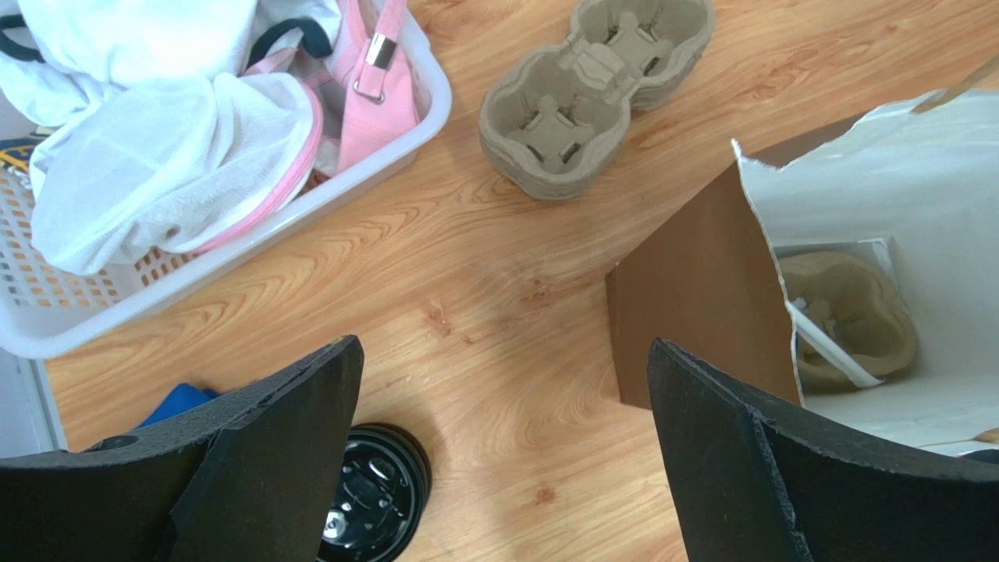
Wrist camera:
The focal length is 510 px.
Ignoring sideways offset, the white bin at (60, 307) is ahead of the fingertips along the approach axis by 14.0 cm.
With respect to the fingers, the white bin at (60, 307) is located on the left.
